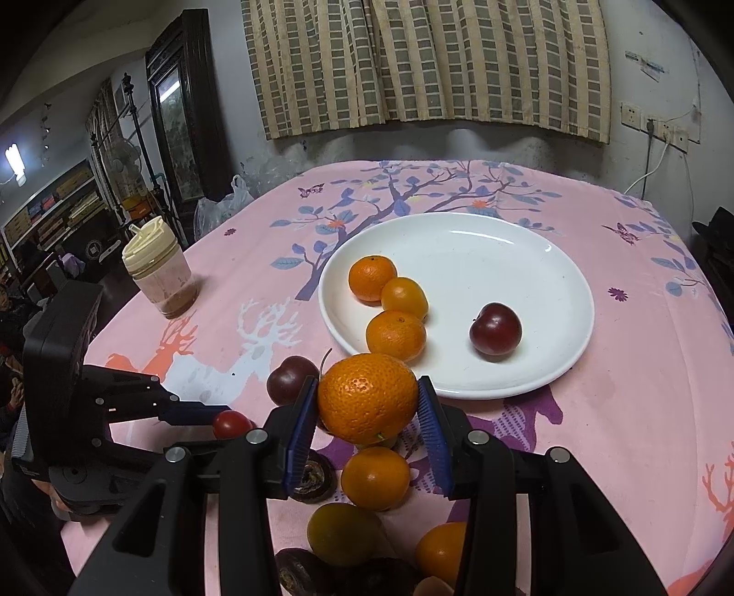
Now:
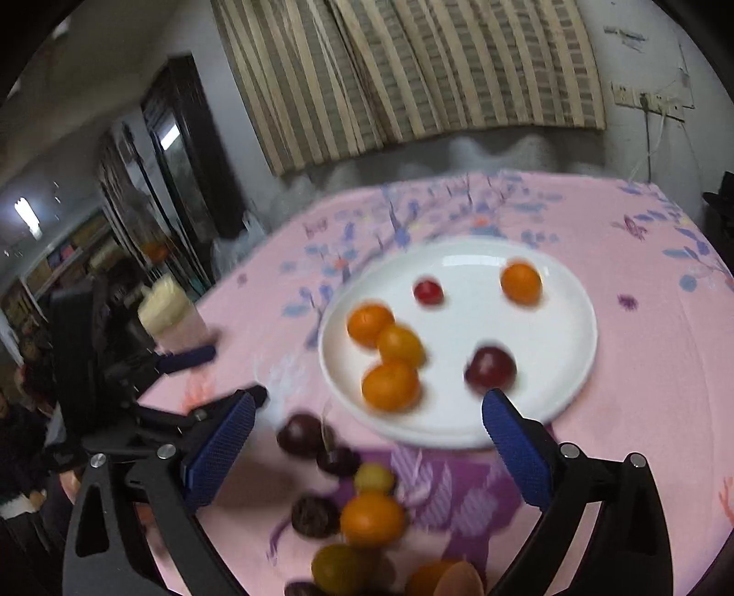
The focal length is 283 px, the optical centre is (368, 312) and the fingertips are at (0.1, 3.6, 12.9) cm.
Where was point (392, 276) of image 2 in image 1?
[397, 236]
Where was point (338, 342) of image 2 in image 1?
[338, 293]
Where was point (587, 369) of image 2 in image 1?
[585, 344]
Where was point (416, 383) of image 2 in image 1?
[423, 336]
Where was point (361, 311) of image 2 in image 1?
[365, 264]
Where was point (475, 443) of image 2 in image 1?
[483, 398]
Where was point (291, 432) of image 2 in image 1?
[283, 379]
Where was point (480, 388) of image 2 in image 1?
[485, 347]
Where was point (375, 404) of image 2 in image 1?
[382, 353]
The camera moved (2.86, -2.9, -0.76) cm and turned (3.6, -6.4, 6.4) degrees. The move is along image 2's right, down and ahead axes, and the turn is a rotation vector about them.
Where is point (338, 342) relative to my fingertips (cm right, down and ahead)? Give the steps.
Match in image 1: (338, 293)
Lens distortion: small
With the camera's turn undone = (338, 293) rotated by (-3.6, 6.4, -6.4) degrees = (369, 313)
Shift in x = 369 − 338 = 31 px
Pixels from centre = 369 − 368 = 1 px
Depth = (focal length × move right − pixels from centre × move ahead) / shift = (283 × 2.86 − 1 × (-0.76)) / 31 = (809.38 − (-0.76)) / 31 = 810.14 / 31 = 26.1 cm
Right of the camera = (x − centre x) × depth / focal length = (338 − 368) × 26.1 / 283 = -2.8 cm
Down from the camera = (y − centre y) × depth / focal length = (342 − 312) × 26.1 / 283 = 2.8 cm
From the fingertips = (right, down, depth) − fingertips = (-2.8, 2.8, 26.1) − (0.1, 3.6, 12.9) = (-2.9, -0.8, 13.2) cm
Would closing now pinch that exact spot? no
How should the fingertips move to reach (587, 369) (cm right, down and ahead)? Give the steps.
Match in image 1: (585, 344)
Lens distortion: too large to triangulate
Estimated depth ≈ 15.0 cm
Right of the camera ≈ 15.2 cm
Down from the camera ≈ 3.9 cm
From the fingertips = (right, down, depth) − fingertips = (15.2, 3.9, 15.0) − (0.1, 3.6, 12.9) = (15.1, 0.3, 2.1) cm
Would closing now pinch that exact spot? no
